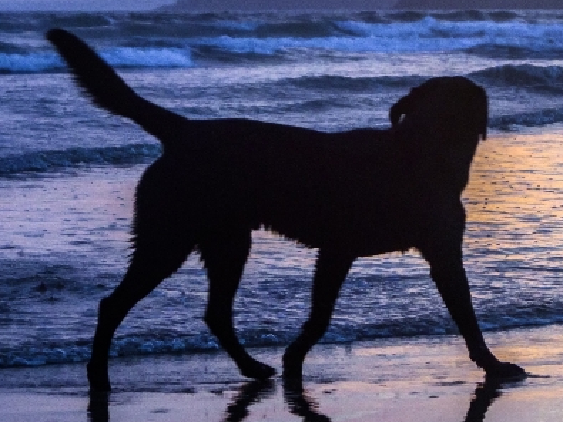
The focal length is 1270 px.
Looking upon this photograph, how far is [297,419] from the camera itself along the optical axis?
493 centimetres

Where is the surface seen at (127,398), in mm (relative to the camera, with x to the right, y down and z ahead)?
(-641, 778, 5339)

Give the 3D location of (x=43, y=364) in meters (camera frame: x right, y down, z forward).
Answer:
(-1.12, 0.72, 6.00)

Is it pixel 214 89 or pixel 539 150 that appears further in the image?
pixel 214 89

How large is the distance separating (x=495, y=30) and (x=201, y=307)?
39671mm

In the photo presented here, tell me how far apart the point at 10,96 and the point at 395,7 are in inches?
2405

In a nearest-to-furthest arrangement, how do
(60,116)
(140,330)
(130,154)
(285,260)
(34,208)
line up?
1. (140,330)
2. (285,260)
3. (34,208)
4. (130,154)
5. (60,116)

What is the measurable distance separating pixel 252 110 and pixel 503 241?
34.3ft

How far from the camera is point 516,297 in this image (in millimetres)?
7200

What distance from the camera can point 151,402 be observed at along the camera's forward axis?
527cm

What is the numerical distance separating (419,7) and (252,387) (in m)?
73.6

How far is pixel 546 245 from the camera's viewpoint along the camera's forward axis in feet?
27.9

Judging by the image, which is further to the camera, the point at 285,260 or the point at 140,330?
the point at 285,260

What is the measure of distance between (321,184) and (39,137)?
9.28 metres

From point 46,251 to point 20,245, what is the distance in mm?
262

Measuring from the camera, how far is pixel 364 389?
5430mm

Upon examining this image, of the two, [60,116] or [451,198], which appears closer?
[451,198]

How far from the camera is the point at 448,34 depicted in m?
43.9

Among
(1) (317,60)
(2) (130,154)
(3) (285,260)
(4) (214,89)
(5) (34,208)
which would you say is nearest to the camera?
(3) (285,260)

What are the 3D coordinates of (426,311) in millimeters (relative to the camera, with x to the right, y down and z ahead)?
(799, 550, 6990)

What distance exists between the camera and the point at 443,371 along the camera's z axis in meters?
5.78

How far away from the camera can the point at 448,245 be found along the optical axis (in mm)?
5658

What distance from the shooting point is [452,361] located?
5.97 meters
